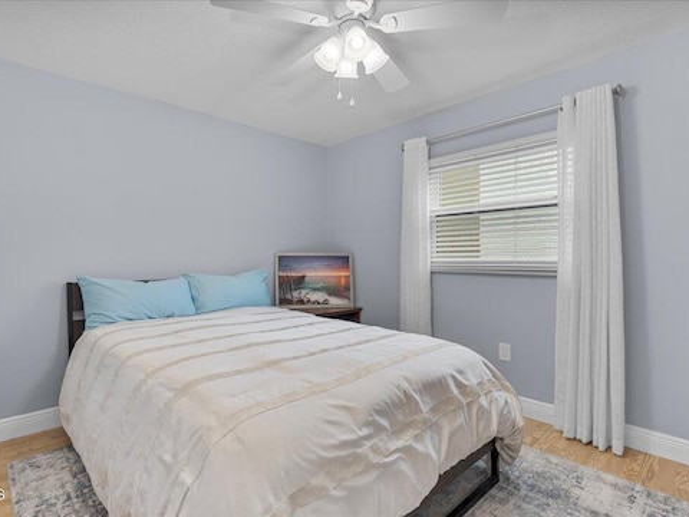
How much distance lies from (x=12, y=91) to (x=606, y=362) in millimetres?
3905

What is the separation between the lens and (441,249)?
10.8ft

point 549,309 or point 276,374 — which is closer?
point 276,374

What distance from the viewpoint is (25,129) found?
88.3 inches

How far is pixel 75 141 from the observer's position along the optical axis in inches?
96.3

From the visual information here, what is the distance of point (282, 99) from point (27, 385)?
2610 millimetres

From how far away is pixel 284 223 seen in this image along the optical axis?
12.4 ft

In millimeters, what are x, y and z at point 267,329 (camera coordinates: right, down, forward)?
(-447, 407, 2183)

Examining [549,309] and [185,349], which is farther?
[549,309]

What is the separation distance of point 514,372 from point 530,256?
32.8 inches

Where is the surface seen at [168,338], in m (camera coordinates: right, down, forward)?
(-0.90, 0.41, 1.89)

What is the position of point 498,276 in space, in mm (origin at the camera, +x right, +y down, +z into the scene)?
(1107, 131, 2969)

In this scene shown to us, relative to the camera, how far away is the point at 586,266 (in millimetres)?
2476

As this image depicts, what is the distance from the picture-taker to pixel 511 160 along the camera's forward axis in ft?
9.57

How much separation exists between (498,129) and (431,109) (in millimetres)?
568

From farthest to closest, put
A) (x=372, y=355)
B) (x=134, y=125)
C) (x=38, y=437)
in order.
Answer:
(x=134, y=125) → (x=38, y=437) → (x=372, y=355)

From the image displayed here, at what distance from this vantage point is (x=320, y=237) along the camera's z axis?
414cm

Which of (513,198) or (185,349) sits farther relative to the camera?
(513,198)

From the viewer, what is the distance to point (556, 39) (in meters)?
2.28

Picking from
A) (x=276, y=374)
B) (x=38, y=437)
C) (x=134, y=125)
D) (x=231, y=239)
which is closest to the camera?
(x=276, y=374)

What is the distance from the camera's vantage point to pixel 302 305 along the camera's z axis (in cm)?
361

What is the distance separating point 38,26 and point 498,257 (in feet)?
10.4

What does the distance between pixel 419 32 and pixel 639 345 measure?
2154 millimetres
